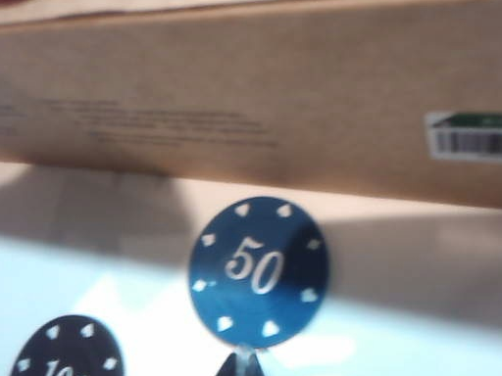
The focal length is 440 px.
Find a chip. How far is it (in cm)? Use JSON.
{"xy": [260, 257], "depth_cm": 11.4}
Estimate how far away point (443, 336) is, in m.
0.094
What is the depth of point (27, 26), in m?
0.074
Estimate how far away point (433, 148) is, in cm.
8.0
